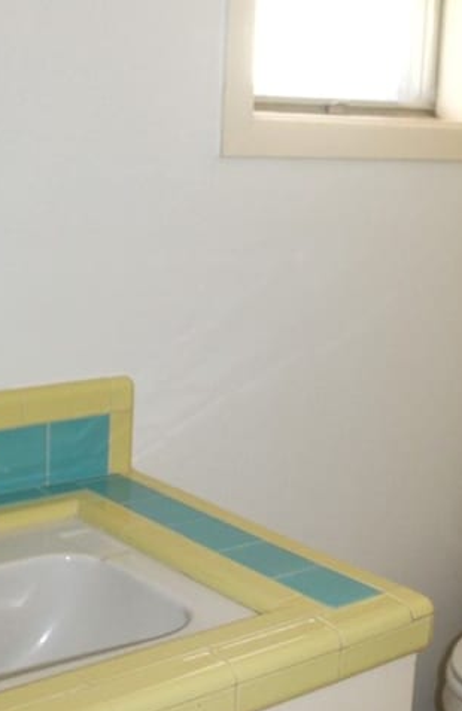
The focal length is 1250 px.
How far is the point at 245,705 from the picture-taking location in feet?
4.41

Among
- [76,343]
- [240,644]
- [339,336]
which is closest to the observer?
[240,644]

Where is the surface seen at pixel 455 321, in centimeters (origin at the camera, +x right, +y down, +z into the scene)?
(45, -7, 250)

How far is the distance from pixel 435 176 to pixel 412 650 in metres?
1.13

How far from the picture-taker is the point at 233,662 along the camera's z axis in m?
1.34

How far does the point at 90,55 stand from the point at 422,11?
898 millimetres

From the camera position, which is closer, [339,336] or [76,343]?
[76,343]

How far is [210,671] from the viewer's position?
131cm

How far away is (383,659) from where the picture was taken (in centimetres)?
148

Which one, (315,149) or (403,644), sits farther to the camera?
(315,149)

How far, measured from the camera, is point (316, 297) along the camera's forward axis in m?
2.24

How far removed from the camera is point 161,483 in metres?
1.91

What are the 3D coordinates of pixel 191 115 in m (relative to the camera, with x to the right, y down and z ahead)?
(-0.06, -0.38, 1.97)

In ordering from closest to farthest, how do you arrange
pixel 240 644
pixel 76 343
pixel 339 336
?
pixel 240 644 → pixel 76 343 → pixel 339 336

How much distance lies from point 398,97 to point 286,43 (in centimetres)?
32

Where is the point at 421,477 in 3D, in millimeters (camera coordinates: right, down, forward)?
(383, 246, 2518)

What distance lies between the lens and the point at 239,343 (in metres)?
2.13

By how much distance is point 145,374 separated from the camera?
78.9 inches

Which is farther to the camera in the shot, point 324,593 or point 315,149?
point 315,149

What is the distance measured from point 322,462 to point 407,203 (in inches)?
20.2

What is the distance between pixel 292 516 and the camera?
7.56ft

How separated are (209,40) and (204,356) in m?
0.51

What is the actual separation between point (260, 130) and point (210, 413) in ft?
1.57
